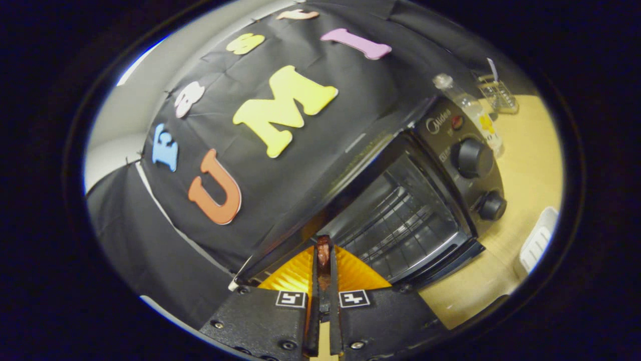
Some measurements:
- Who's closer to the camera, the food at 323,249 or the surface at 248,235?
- the food at 323,249
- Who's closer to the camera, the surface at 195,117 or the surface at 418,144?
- the surface at 418,144
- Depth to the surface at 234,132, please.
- around 539 mm
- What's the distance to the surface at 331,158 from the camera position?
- around 512 mm
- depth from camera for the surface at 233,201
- around 571 mm
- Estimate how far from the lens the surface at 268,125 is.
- around 519 mm
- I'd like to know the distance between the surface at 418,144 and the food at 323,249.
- around 120 mm
